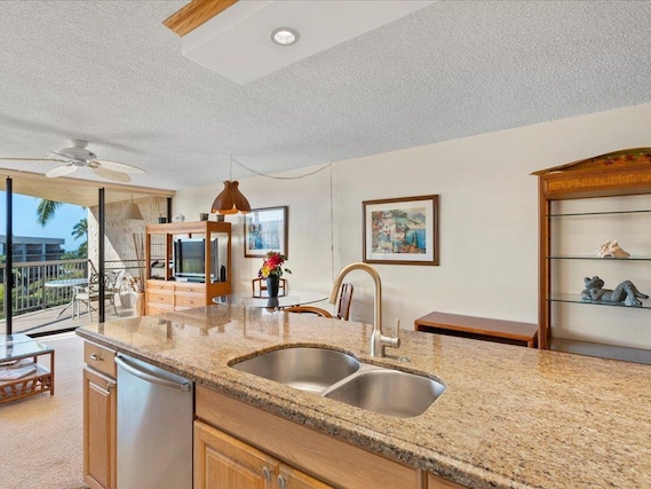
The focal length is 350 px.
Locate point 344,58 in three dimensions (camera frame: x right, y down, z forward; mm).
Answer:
(102, -986, 1847)

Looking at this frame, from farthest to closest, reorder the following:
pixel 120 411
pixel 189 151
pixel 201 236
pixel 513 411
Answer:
pixel 201 236
pixel 189 151
pixel 120 411
pixel 513 411

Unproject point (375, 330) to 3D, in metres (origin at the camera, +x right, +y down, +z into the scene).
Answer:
(0.20, 0.35, 1.43)

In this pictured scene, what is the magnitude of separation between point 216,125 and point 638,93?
117 inches

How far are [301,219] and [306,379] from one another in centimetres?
300

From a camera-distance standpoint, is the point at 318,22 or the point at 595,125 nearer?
the point at 318,22

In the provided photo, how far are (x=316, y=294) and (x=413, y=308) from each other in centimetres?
107

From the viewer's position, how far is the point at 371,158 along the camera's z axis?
3816 mm

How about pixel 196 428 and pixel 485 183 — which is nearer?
pixel 196 428

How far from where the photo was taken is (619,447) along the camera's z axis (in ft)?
2.61

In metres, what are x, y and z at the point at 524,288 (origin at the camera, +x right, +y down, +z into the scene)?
(1.65, 0.36, 2.93)

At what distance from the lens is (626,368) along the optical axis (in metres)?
1.32

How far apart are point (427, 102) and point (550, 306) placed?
185cm

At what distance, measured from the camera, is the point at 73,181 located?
4732mm

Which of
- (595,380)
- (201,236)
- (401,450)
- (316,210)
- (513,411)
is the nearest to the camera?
(401,450)

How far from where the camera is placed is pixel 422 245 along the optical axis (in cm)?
348

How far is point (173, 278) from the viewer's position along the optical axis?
17.9 feet

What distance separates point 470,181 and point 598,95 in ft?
3.49

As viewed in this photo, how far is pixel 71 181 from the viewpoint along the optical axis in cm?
471

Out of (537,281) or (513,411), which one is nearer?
(513,411)

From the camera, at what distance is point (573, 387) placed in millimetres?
1123

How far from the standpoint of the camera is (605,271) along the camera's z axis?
102 inches

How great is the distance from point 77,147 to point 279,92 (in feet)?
7.17
